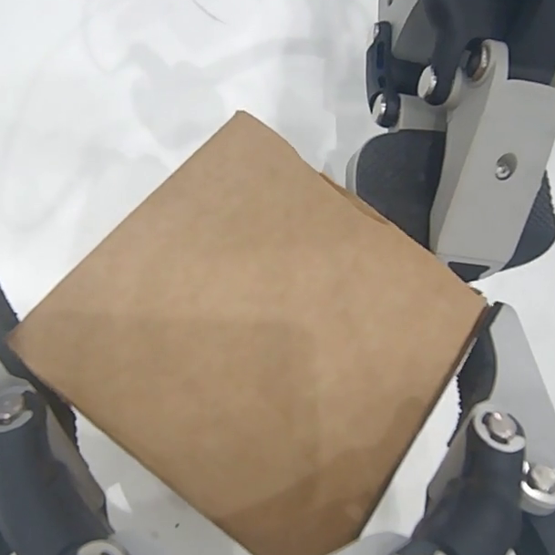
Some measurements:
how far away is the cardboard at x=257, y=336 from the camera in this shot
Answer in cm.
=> Approx. 9.6 cm
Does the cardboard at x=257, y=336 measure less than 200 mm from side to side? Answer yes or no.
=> Yes
